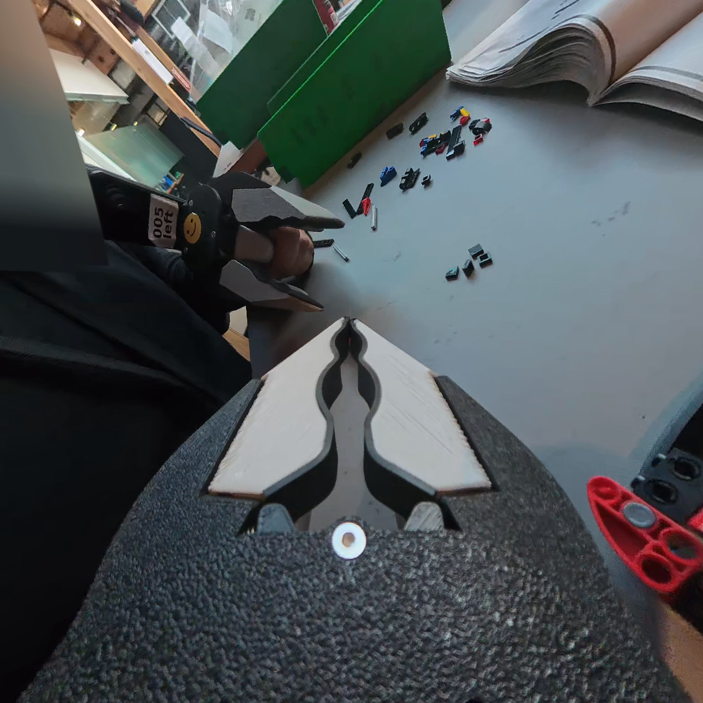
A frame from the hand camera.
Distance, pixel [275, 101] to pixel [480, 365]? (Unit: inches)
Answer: 25.4 in or so.
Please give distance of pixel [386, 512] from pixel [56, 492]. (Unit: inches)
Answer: 7.6 in
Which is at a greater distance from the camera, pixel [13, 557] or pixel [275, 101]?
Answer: Pixel [275, 101], it's more distant.
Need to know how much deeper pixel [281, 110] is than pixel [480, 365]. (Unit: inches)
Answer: Pixel [281, 110] is 9.5 in farther back.
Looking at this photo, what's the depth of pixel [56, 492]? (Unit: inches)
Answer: The depth is 6.8 in.
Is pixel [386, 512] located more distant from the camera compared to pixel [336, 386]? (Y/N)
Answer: Y
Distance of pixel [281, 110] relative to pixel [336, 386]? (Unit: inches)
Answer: approx 18.2 in
